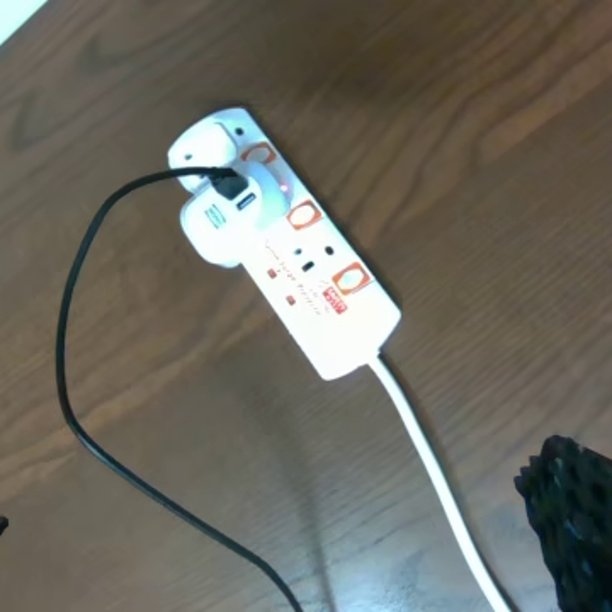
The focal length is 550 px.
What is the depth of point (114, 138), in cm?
44.9
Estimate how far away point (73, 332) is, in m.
0.444
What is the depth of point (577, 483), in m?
0.080
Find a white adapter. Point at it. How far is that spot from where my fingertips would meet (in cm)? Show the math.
Where the fingertips would meet: pixel (233, 505), depth: about 9.5 cm
White adapter: pixel (264, 228), depth: about 35.4 cm
Ahead = object depth - fingertip depth = 35.4 - 9.5 = 25.9 cm
Right of the fingertips: about 1.9 cm
Down from the fingertips: about -8.2 cm
Total distance = sqrt(ahead^2 + right^2 + down^2) = sqrt(25.9^2 + 1.9^2 + (-8.2)^2) = 27.2 cm
